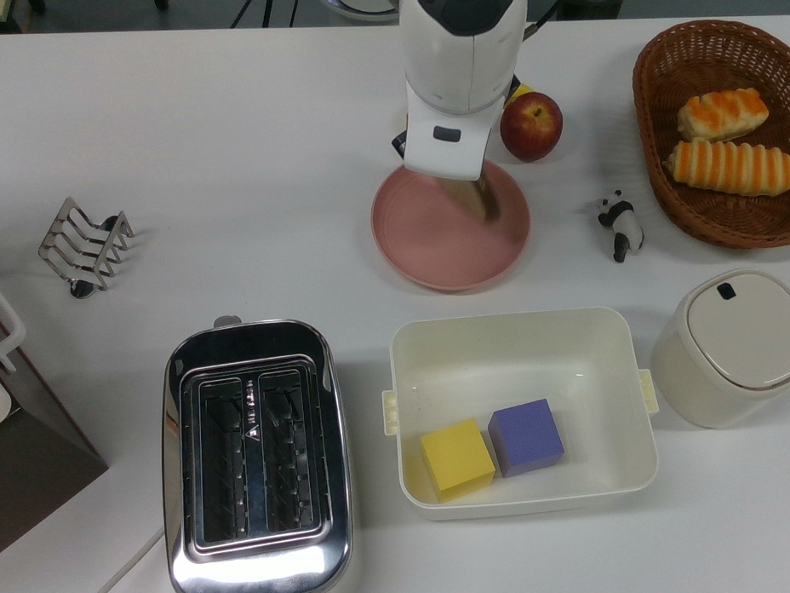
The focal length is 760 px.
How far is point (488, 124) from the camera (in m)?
0.598
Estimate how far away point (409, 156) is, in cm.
60.7
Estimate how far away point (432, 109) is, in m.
0.597
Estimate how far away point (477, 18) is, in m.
0.466
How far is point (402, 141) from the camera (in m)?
0.721
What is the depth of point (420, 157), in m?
0.606
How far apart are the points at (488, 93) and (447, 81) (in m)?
0.055
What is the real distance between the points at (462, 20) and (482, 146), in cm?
14.8
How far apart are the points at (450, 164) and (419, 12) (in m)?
0.154
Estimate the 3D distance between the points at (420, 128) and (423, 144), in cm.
1.3
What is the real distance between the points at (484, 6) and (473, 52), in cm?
3.1
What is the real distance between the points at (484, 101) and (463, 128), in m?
0.030
